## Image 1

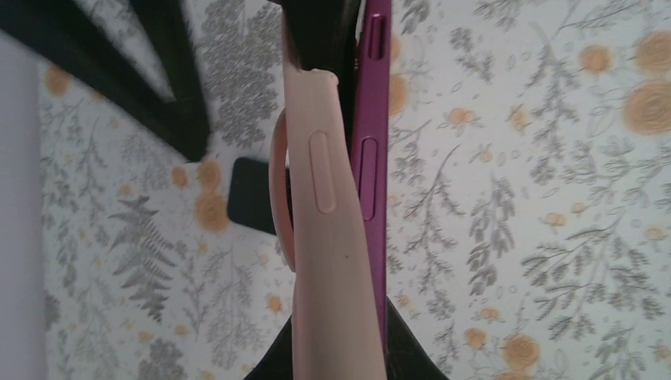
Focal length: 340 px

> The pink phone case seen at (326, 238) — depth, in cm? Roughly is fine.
approximately 5 centimetres
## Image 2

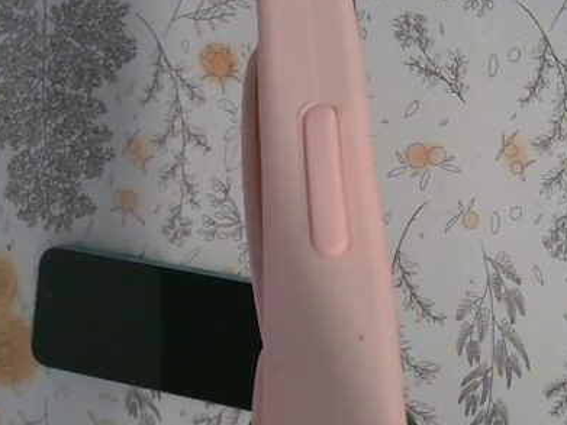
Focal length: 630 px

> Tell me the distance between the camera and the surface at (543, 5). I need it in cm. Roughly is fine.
approximately 30 centimetres
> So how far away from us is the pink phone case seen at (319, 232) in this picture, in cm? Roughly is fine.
approximately 6 centimetres
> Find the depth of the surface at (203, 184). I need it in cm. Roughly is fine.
approximately 35 centimetres
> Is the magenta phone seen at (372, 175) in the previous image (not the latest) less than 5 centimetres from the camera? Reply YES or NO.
NO
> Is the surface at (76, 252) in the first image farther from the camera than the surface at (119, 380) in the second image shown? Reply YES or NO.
YES
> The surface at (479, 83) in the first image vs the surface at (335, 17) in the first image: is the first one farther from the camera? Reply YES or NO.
YES
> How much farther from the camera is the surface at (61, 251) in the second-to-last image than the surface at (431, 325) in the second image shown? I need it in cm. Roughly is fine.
12 centimetres
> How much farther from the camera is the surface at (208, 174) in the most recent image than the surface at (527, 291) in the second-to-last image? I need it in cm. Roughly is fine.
6 centimetres
